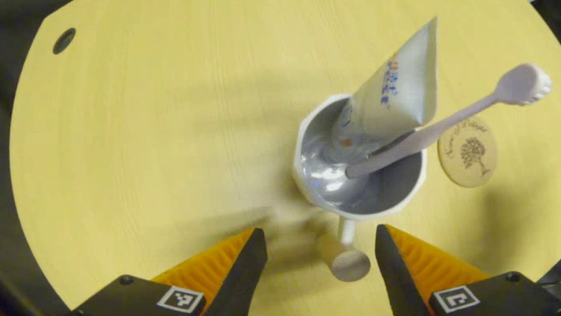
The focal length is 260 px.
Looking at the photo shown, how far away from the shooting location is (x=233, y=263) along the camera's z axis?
11.8 cm

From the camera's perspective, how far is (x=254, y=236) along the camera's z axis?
0.155 metres

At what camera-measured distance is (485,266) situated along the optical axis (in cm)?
22.6

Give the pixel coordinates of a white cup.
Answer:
[323, 176]

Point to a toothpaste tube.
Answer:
(398, 81)

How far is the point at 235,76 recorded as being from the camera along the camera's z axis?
0.880ft

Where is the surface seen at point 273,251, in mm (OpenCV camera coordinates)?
(-10, 109, 239)

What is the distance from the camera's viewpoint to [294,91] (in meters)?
0.264

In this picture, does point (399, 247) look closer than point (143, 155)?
Yes

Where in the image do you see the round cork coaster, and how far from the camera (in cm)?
(469, 150), 24.8 cm

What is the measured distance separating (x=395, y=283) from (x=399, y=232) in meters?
0.048

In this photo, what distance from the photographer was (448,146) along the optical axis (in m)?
0.250

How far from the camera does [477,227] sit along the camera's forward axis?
23.6 cm

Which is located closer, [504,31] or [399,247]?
[399,247]

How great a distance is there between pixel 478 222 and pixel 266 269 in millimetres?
265

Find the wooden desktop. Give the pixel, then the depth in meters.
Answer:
[150, 101], 0.268 meters

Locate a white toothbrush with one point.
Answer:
[449, 120]

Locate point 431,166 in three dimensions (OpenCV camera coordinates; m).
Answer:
(0.171, 0.016, 0.250)

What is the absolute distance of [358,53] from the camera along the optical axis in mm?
270

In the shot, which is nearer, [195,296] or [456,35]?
[195,296]

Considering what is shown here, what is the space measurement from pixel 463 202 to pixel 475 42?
11.49 inches

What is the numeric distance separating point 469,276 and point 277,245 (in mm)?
188
